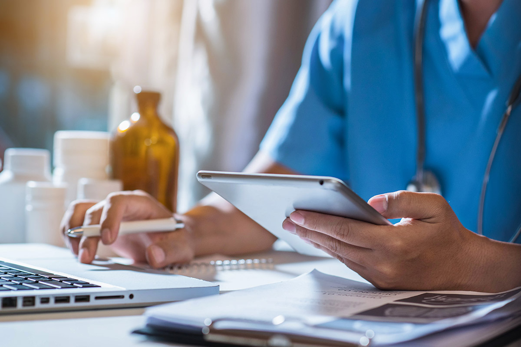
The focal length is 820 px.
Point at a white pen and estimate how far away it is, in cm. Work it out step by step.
Location: (129, 227)
Edge pixels: (67, 232), (183, 223)
Size in the image = √((183 − 67)² + (232 − 223)²) = 116 px
Actual size ≈ 12.2 cm
Distance = focal length × actual size ÷ size in the image = 820 × 12.2 ÷ 116 = 86.2 cm
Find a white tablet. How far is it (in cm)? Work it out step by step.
Location: (289, 199)
Edge pixels: (198, 180), (389, 222)
Size in the image = √((389 − 198)² + (222 − 180)²) = 196 px
Actual size ≈ 16.2 cm
Distance = focal length × actual size ÷ size in the image = 820 × 16.2 ÷ 196 = 67.8 cm
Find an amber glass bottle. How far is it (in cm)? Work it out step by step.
Location: (146, 152)
Edge pixels: (136, 93), (166, 207)
Size in the image = √((166 − 136)² + (207 − 93)²) = 118 px
Actual size ≈ 15.4 cm
Distance = focal length × actual size ÷ size in the image = 820 × 15.4 ÷ 118 = 107.0 cm
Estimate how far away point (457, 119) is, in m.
1.011
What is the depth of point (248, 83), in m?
1.372
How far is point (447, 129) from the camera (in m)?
1.019
